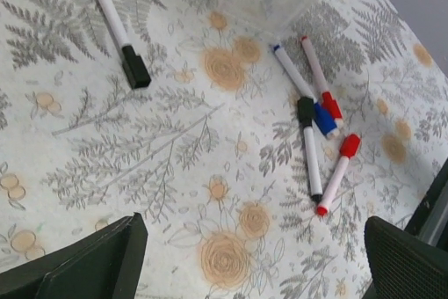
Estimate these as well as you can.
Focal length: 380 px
Suppose a check flags an error unless the red-capped marker seen at 350,144 sits left of the gripper from the camera's view. Would the check pass?
No.

Nudging the red marker seen at 329,105 sideways with fingers on its left side in the camera's view: away from the gripper or toward the gripper?
Away from the gripper.

